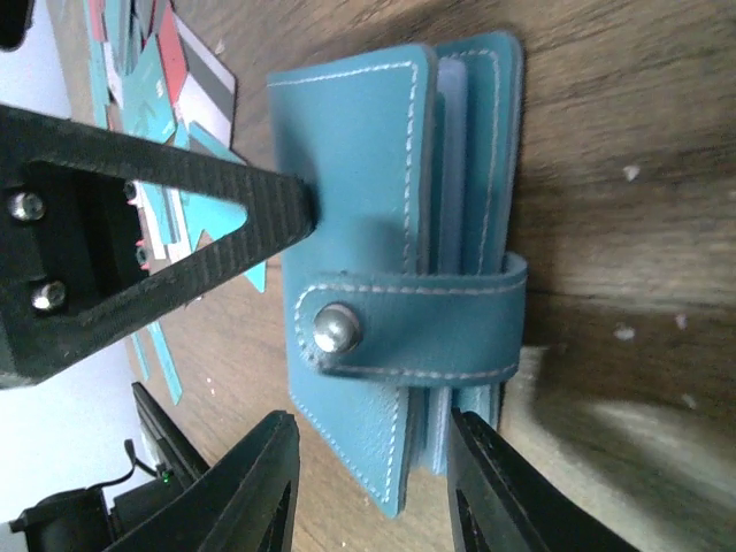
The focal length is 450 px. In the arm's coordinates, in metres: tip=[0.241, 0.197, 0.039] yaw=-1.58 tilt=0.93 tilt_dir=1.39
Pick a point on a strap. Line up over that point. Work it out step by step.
Strap: at (432, 330)
Going straight down, the gripper lands at: (396, 426)
Offset right in the image ≈ 0.012 m
Offset up in the image ≈ 0.028 m
Image right, in the arm's axes = (cos(yaw), sin(yaw)) = (cos(-1.58), sin(-1.58)) = (-0.009, -1.000)
Image up, in the arm's axes = (-sin(yaw), cos(yaw)) = (1.000, -0.009)
Move = offset right × image right + offset up × image up = 0.012 × (-0.009, -1.000) + 0.028 × (1.000, -0.009) = (0.028, -0.012) m
Target = tip + move = (0.241, 0.197) + (0.028, -0.012) = (0.269, 0.185) m
Length of the move = √(0.028² + (-0.012)²) = 0.030 m
Lined up to begin with (within 0.02 m)? 0.030 ≥ 0.02, so no
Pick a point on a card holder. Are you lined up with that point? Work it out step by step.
Card holder: at (353, 121)
Going straight down, the gripper lands at: (396, 426)
Offset right in the image ≈ -0.019 m
Offset up in the image ≈ 0.065 m
Image right, in the arm's axes = (cos(yaw), sin(yaw)) = (cos(-1.58), sin(-1.58)) = (-0.009, -1.000)
Image up, in the arm's axes = (-sin(yaw), cos(yaw)) = (1.000, -0.009)
Move = offset right × image right + offset up × image up = -0.019 × (-0.009, -1.000) + 0.065 × (1.000, -0.009) = (0.065, 0.018) m
Target = tip + move = (0.241, 0.197) + (0.065, 0.018) = (0.306, 0.215) m
Length of the move = √(0.065² + 0.018²) = 0.067 m
Lined up (within 0.02 m)? 0.067 ≥ 0.02, so no
